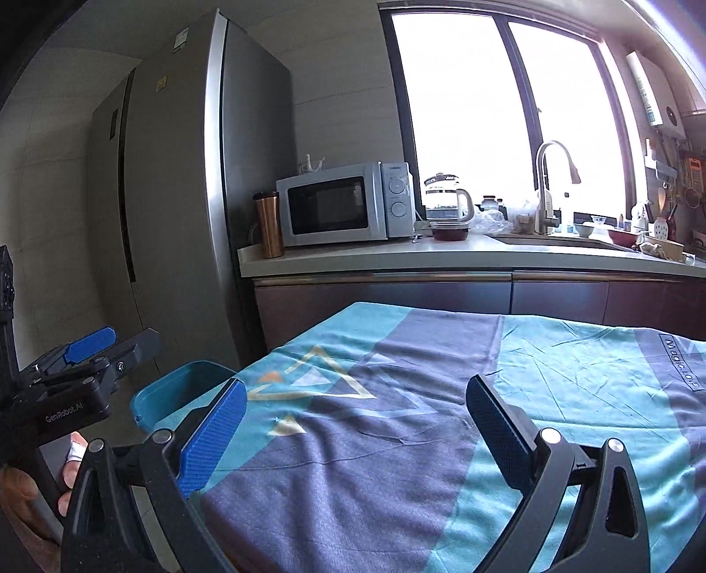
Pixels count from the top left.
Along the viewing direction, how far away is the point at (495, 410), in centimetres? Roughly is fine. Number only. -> 8
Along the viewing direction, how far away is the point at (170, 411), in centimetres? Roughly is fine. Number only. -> 42
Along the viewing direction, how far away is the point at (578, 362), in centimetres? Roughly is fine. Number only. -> 27
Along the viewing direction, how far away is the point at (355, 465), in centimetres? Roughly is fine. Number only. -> 19
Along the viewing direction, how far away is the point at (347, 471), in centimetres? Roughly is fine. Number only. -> 19
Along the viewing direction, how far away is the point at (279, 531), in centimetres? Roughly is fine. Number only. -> 13
